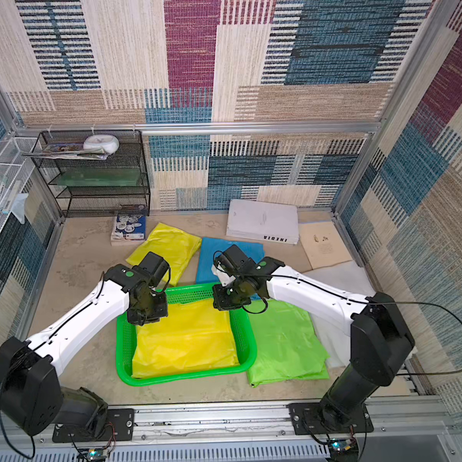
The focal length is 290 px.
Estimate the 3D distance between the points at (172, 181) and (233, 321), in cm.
57.7
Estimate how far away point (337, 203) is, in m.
1.233
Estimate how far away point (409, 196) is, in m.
0.870
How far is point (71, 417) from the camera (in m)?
0.560
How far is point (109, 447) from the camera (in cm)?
71.6
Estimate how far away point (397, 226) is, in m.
0.927
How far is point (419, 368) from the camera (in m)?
0.853
